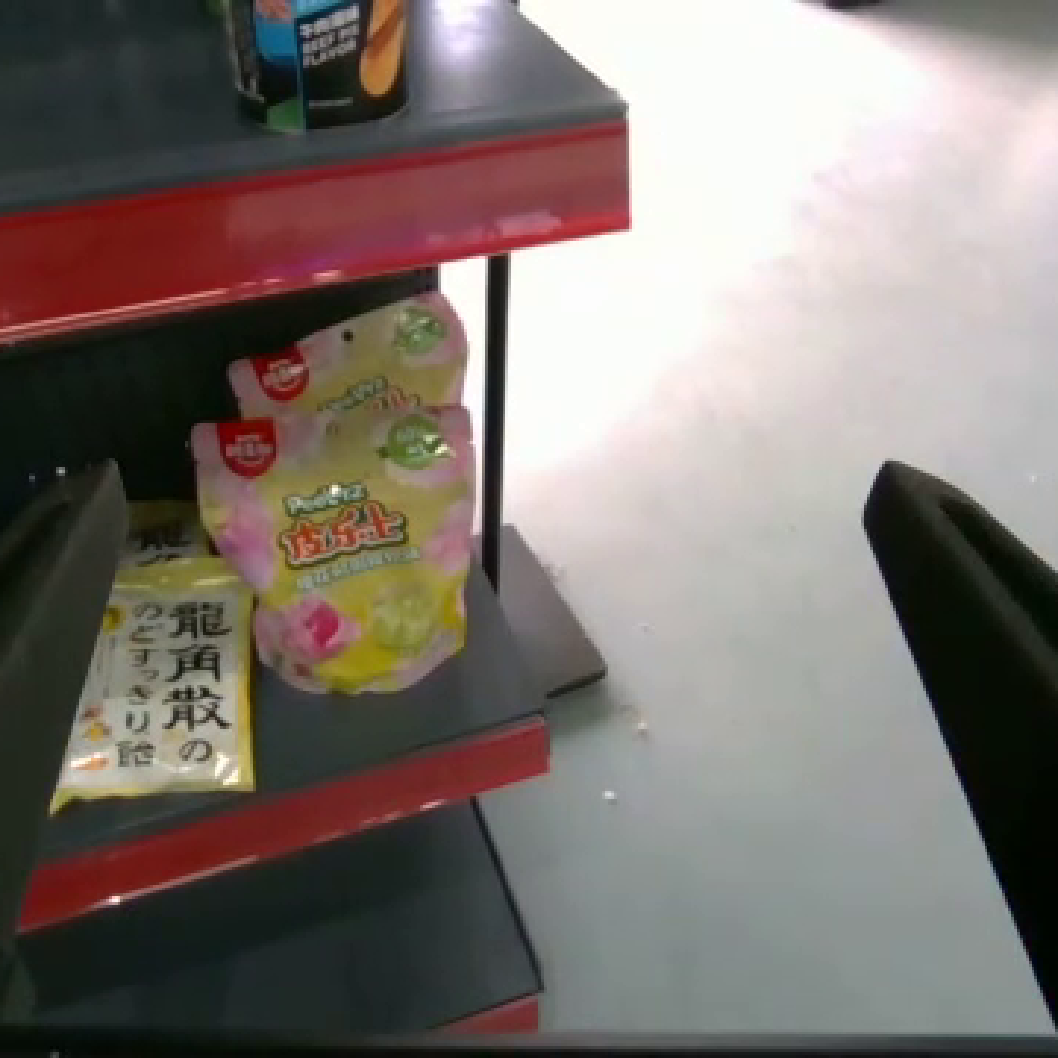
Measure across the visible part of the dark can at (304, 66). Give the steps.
True span ≈ 6.1 cm
Endpoints: (236, 66), (404, 66)
Apparent span = 404 − 236 = 168 px
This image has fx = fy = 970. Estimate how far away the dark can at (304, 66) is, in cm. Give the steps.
Depth = focal length × true span ÷ apparent span = 970 × 6.1 ÷ 168 = 35.2 cm
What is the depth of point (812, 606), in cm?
145.3
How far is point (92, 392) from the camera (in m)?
0.79
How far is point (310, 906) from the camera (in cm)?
102.3
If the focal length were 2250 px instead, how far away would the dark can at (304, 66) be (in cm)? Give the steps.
Depth = focal length × true span ÷ apparent span = 2250 × 6.1 ÷ 168 = 81.7 cm
